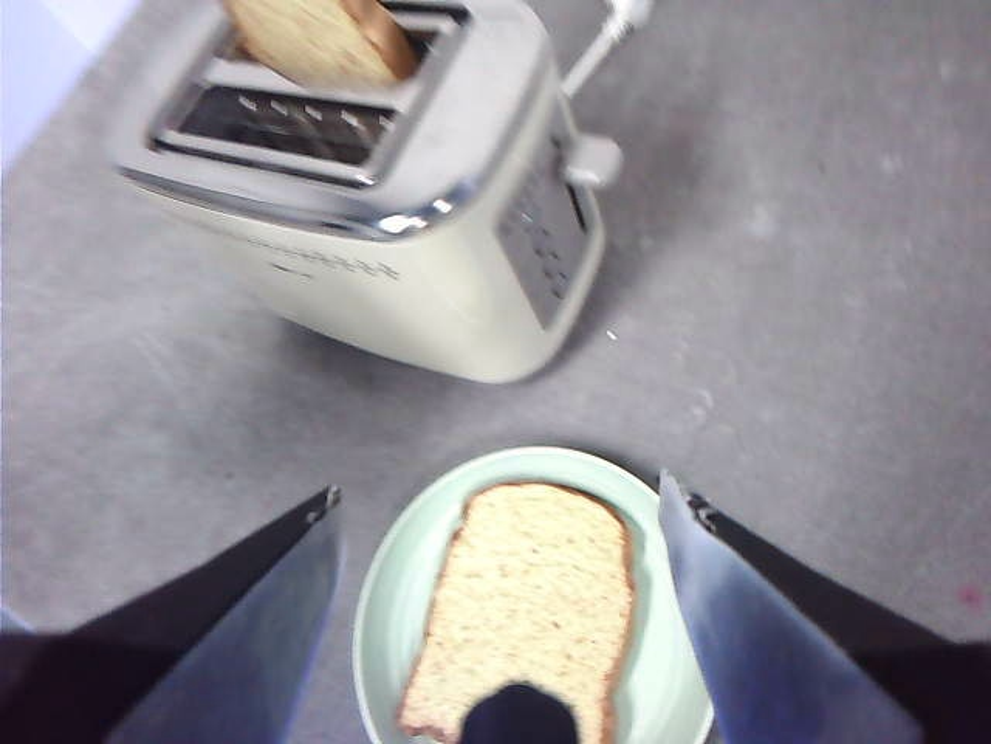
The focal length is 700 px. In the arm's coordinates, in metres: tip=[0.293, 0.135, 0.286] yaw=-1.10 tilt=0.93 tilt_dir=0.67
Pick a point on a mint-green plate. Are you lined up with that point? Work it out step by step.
Mint-green plate: pixel (661, 698)
Where the gripper would land if lowered vertically: (640, 684)
Gap right in the image ~ 0.011 m
Gap up in the image ~ -0.008 m
Image right, in the arm's axes = (cos(yaw), sin(yaw)) = (cos(-1.10), sin(-1.10)) = (0.454, -0.891)
Image up, in the arm's axes = (-sin(yaw), cos(yaw)) = (0.891, 0.454)
Move = gap right * image right + gap up * image up = 0.011 * (0.454, -0.891) + (-0.008) * (0.891, 0.454) = (-0.002, -0.013) m
New position = tip + move = (0.293, 0.135) + (-0.002, -0.013) = (0.291, 0.122) m
Length of the move = sqrt((-0.002)**2 + (-0.013)**2) = 0.013 m
Lined up (within 0.02 m)? 0.013 < 0.02, so yes
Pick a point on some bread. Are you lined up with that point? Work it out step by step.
Bread: pixel (531, 608)
Where the gripper would land if lowered vertically: (640, 684)
Gap right in the image ~ -0.053 m
Gap up in the image ~ 0.036 m
Image right, in the arm's axes = (cos(yaw), sin(yaw)) = (cos(-1.10), sin(-1.10)) = (0.454, -0.891)
Image up, in the arm's axes = (-sin(yaw), cos(yaw)) = (0.891, 0.454)
Move = gap right * image right + gap up * image up = -0.053 * (0.454, -0.891) + 0.036 * (0.891, 0.454) = (0.008, 0.064) m
New position = tip + move = (0.293, 0.135) + (0.008, 0.064) = (0.301, 0.199) m
Length of the move = sqrt(0.008**2 + 0.064**2) = 0.064 m
Lined up (within 0.02 m)? 0.064 >= 0.02, so no
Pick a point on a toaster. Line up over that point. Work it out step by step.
Toaster: pixel (414, 220)
Where the gripper would land if lowered vertically: (640, 684)
Gap right in the image ~ -0.068 m
Gap up in the image ~ 0.170 m
Image right, in the arm's axes = (cos(yaw), sin(yaw)) = (cos(-1.10), sin(-1.10)) = (0.454, -0.891)
Image up, in the arm's axes = (-sin(yaw), cos(yaw)) = (0.891, 0.454)
Move = gap right * image right + gap up * image up = -0.068 * (0.454, -0.891) + 0.170 * (0.891, 0.454) = (0.121, 0.138) m
New position = tip + move = (0.293, 0.135) + (0.121, 0.138) = (0.414, 0.273) m
Length of the move = sqrt(0.121**2 + 0.138**2) = 0.184 m
Lined up before the move (within 0.02 m)? 0.184 >= 0.02, so no
